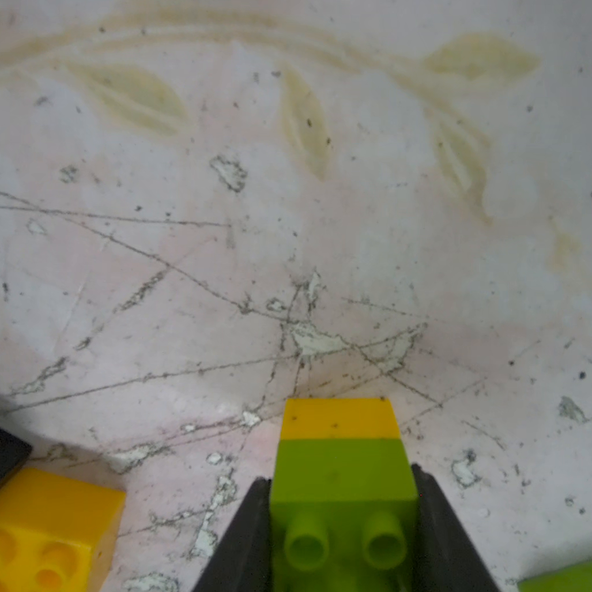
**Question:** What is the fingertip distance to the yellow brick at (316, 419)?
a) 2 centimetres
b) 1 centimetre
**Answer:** a

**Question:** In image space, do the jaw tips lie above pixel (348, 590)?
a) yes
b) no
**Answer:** a

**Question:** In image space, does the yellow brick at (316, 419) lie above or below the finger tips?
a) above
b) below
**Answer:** a

